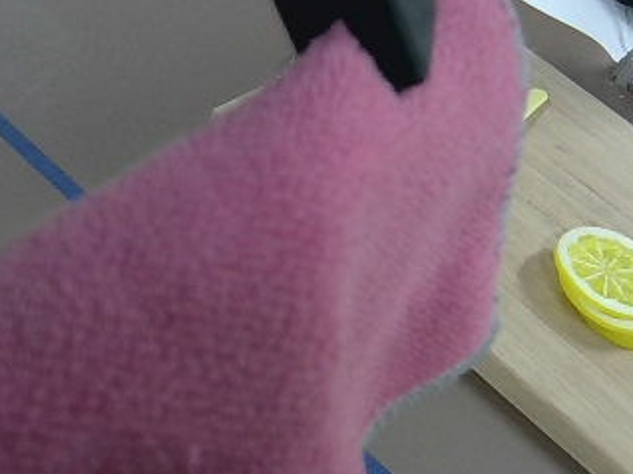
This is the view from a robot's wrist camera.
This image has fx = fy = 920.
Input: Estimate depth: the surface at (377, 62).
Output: Around 13.1 cm.
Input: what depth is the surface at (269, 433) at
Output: Approximately 13.0 cm.
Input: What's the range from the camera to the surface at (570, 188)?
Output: I'd say 54.1 cm.
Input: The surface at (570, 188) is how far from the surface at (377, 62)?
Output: I'd say 43.2 cm.
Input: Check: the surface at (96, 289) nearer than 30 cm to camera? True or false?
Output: true
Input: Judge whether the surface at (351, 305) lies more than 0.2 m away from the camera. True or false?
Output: false
